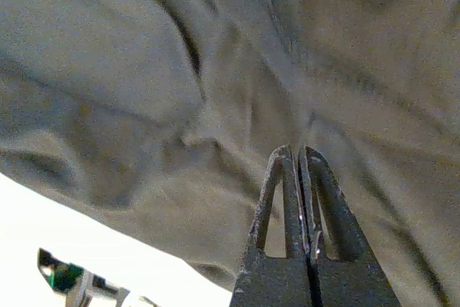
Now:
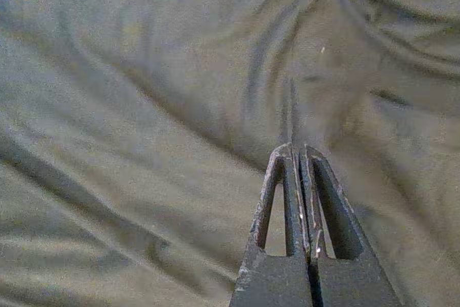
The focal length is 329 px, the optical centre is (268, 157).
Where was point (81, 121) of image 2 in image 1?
out of view
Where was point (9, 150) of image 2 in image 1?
out of view
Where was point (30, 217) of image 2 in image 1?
out of view
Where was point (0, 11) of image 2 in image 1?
out of view
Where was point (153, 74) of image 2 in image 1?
out of view
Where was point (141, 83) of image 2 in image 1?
out of view
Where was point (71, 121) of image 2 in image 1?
out of view
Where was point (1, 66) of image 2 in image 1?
out of view
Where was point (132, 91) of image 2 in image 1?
out of view
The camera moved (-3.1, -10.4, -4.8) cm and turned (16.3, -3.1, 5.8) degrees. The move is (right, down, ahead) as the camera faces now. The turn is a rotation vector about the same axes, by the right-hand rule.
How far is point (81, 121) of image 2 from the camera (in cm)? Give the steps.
Match in image 1: out of view, so can't triangulate
Depth ≈ 21.5 cm
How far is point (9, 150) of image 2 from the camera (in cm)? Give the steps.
Match in image 1: out of view, so can't triangulate
Depth ≈ 22.8 cm
